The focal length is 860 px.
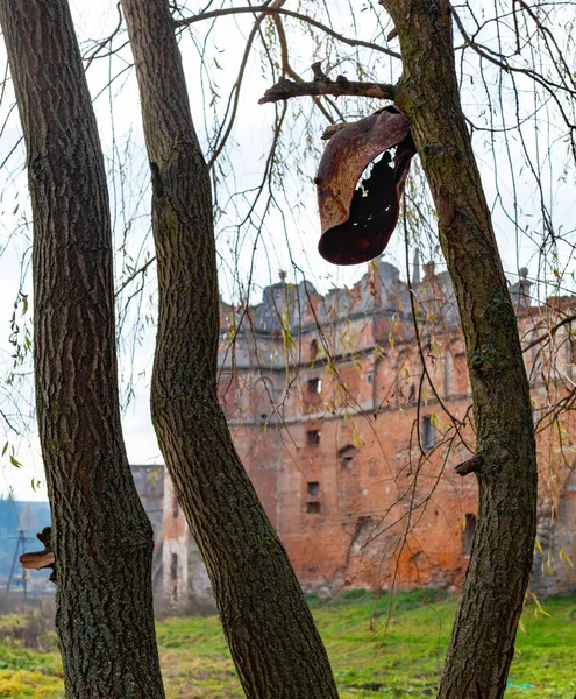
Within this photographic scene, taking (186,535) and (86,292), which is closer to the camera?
(86,292)

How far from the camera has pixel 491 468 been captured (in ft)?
5.39

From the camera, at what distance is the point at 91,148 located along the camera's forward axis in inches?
88.5

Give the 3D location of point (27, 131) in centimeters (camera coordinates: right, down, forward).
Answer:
(-68, -57, 224)

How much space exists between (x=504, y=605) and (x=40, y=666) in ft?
32.1

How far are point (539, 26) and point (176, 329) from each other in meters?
1.92

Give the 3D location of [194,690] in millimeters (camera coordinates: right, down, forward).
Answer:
(-1039, 3799, 9586)

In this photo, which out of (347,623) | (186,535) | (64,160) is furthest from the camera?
(186,535)

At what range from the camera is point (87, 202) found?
7.15ft

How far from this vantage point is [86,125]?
225 cm

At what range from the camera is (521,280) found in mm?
3037

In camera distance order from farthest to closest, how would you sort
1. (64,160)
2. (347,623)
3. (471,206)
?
(347,623) → (64,160) → (471,206)

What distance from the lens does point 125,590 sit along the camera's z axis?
1.94 m

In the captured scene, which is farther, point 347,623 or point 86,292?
point 347,623

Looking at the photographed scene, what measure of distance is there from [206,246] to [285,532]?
18.0m

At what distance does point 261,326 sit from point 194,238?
17505 mm

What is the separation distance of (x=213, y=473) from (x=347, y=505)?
16880 mm

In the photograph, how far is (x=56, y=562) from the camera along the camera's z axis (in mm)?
1971

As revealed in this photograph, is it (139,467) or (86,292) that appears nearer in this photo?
(86,292)

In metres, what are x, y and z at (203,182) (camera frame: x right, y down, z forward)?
(-0.23, -0.46, 2.35)

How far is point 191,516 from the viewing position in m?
2.02

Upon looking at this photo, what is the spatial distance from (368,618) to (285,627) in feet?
45.2

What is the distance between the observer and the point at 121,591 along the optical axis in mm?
1932
